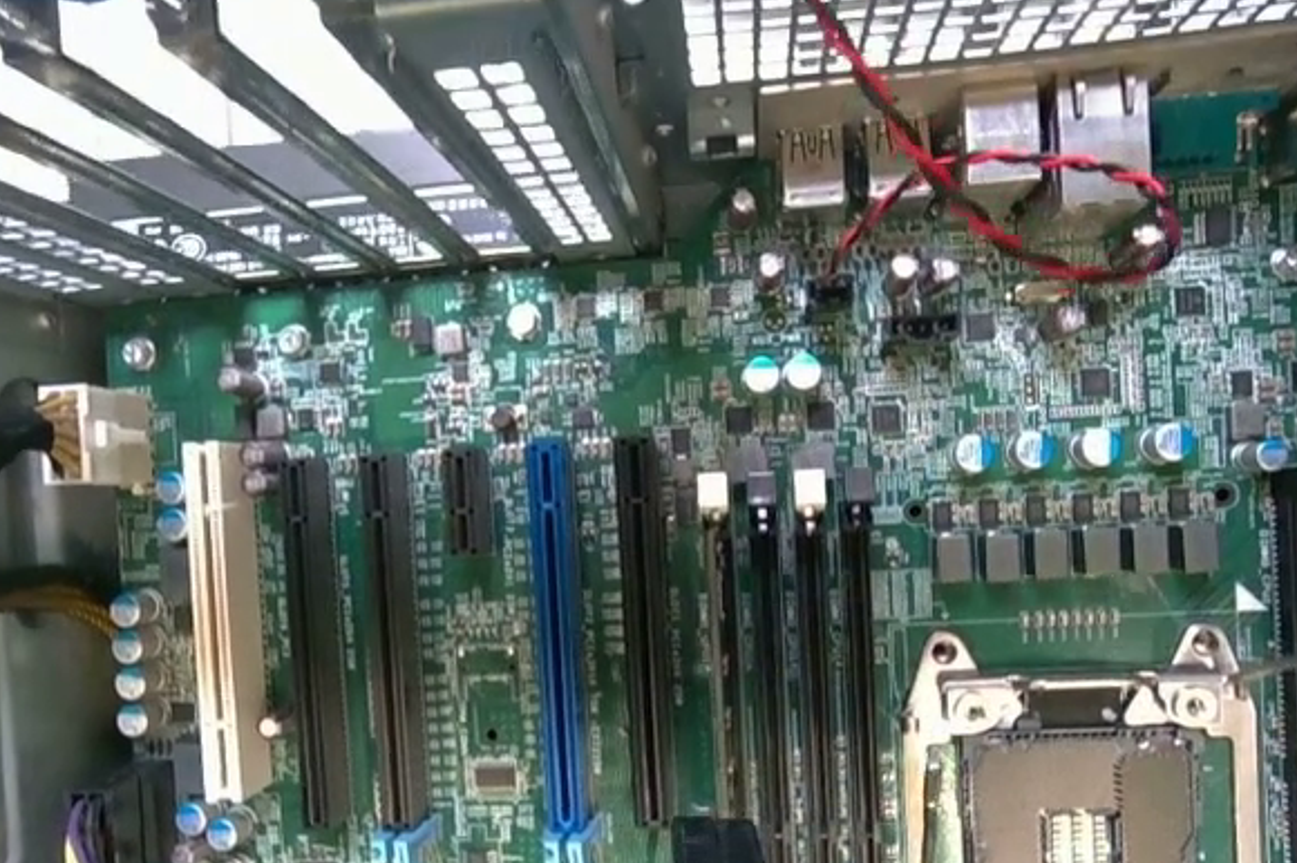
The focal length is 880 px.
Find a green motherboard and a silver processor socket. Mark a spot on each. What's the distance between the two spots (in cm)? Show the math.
Green motherboard: pixel (493, 707), depth ≈ 21.5 cm
Silver processor socket: pixel (1072, 826), depth ≈ 19.8 cm
Gap in the image plane ≈ 13.6 cm
Depth gap = 21.5 - 19.8 = 1.7 cm
Straight-line distance = √(gap in the image plane² + depth gap²) = √(13.6² + 1.7²) = 13.7 cm
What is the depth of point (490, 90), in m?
0.120
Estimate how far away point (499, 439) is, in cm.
21.3
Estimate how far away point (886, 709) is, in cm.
20.3
